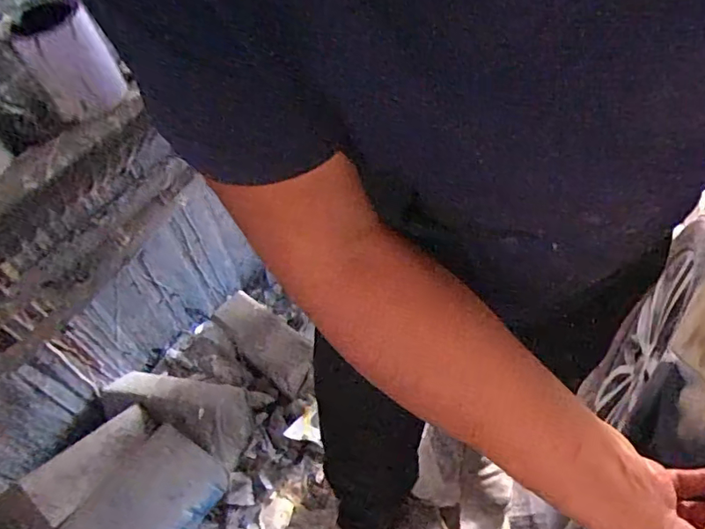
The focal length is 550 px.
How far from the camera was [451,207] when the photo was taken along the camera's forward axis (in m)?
0.368

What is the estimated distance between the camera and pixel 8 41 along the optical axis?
71.6 centimetres

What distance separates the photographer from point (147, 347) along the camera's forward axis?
4.212 feet

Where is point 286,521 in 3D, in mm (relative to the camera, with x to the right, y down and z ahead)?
(-141, 551, 1185)

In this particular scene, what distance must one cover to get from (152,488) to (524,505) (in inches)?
29.82

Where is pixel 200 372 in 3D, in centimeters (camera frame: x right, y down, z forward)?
(-33.8, 24.1, 124.0)

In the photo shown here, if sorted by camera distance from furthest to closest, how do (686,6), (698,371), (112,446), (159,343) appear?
1. (159,343)
2. (112,446)
3. (698,371)
4. (686,6)

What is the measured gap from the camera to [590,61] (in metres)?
0.341

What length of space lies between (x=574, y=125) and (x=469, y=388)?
0.598ft

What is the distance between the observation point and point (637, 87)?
0.331m

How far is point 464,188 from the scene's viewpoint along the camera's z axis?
14.43 inches

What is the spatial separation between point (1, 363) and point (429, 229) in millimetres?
811

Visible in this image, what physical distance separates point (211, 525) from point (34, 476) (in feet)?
1.063

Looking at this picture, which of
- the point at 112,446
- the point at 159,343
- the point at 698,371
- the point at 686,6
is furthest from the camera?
the point at 159,343

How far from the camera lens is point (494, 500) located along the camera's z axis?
1.177 metres

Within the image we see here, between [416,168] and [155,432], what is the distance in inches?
34.86

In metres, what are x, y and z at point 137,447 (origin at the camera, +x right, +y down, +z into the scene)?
(-0.404, 0.345, 1.054)

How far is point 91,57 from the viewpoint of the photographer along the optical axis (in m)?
0.751

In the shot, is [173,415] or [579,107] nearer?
[579,107]

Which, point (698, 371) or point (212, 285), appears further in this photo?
point (212, 285)

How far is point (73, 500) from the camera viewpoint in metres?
0.977

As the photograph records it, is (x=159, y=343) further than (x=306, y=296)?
Yes

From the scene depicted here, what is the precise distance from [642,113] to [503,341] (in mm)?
167
